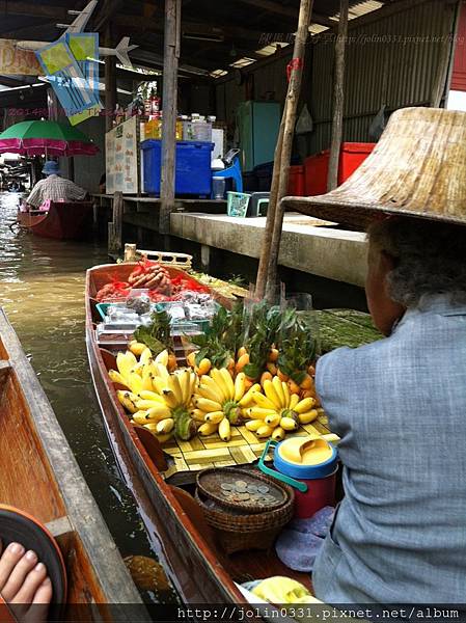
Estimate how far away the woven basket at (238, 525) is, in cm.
202.7
